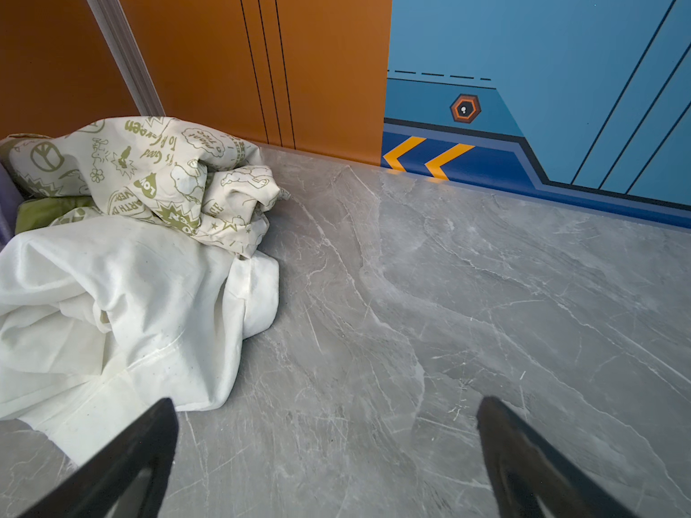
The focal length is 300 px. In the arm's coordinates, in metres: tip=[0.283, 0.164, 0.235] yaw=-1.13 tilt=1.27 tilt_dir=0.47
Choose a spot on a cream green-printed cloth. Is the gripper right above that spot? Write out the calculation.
Cream green-printed cloth: at (161, 170)
Going straight down, the gripper lands at: (343, 514)
Gap right in the image: about -0.177 m
Gap up in the image: about 0.246 m
Image right, in the arm's axes = (cos(yaw), sin(yaw)) = (cos(-1.13), sin(-1.13)) = (0.427, -0.904)
Image up, in the arm's axes = (-sin(yaw), cos(yaw)) = (0.904, 0.427)
Move = gap right * image right + gap up * image up = -0.177 * (0.427, -0.904) + 0.246 * (0.904, 0.427) = (0.147, 0.265) m
Goal = tip + move = (0.283, 0.164) + (0.147, 0.265) = (0.430, 0.429) m
Distance to move = sqrt(0.147^2 + 0.265^2) = 0.303 m
Lined up (within 0.02 m)? 0.303 >= 0.02, so no
